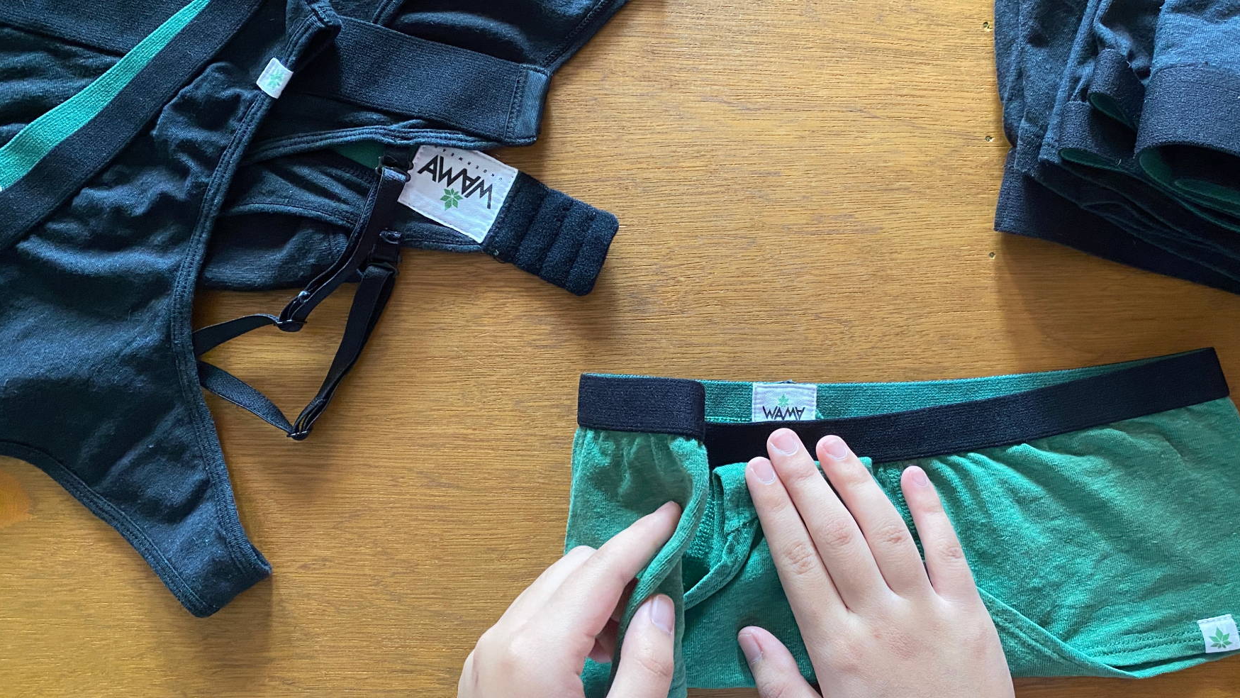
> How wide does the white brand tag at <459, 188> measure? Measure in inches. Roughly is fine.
2in
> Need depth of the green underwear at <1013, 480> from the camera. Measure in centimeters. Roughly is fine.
40cm
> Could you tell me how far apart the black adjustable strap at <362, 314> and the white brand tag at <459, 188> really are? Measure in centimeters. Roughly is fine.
7cm
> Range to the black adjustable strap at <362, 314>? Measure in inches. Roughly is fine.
16in
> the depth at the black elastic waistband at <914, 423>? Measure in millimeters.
398mm
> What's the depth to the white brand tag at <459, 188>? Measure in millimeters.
425mm
